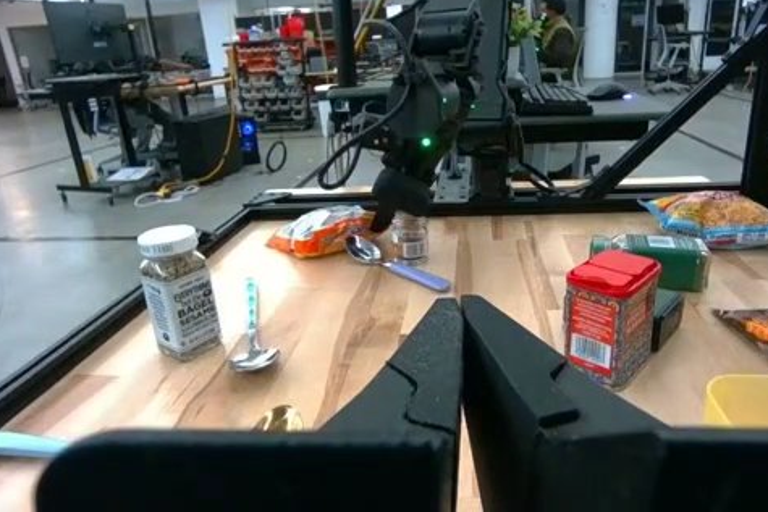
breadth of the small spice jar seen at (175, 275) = 54 mm
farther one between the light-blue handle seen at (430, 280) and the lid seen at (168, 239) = the light-blue handle
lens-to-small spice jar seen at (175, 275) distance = 427 mm
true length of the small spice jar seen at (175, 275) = 115 mm
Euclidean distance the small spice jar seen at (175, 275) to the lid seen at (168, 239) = 30 mm
